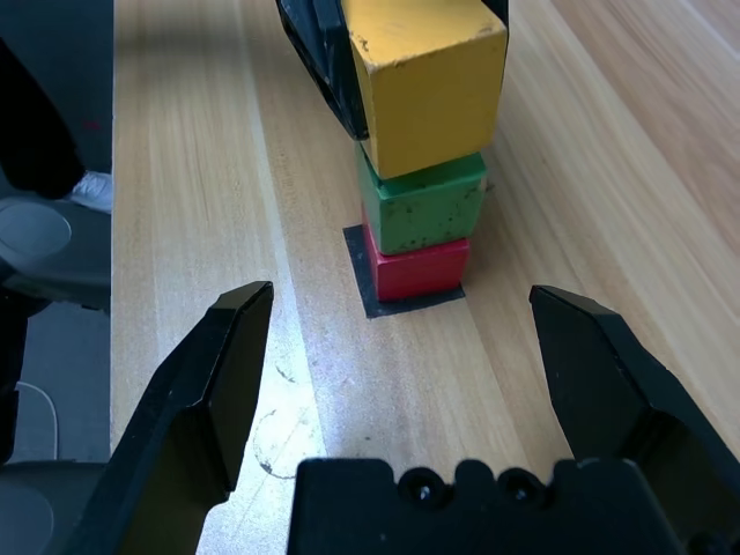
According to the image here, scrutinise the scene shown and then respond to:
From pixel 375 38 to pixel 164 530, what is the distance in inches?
5.11

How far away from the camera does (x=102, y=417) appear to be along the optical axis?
94.7 cm

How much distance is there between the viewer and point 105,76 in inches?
57.96

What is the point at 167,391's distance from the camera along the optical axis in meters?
0.08

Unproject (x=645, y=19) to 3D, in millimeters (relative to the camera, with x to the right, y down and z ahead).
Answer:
(195, -178, 311)

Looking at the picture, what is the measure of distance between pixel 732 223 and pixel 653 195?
0.04 meters

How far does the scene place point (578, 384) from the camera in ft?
0.33

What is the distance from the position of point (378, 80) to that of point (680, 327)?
180mm

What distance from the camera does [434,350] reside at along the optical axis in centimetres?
21.4

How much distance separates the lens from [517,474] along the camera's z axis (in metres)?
0.06

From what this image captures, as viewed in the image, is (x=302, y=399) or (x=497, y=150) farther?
(x=497, y=150)

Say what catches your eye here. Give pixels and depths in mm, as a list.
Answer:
- bottom block (419, 272): 207 mm
- green block (424, 208): 174 mm
- top block (430, 116): 141 mm

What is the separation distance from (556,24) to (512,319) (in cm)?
22.9

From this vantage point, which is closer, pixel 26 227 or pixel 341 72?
pixel 341 72

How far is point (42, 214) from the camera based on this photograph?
403 mm

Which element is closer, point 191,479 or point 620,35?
point 191,479

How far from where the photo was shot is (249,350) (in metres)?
0.10

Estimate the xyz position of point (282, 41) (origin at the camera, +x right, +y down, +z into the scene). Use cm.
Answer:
(-5.7, -16.6, 31.8)
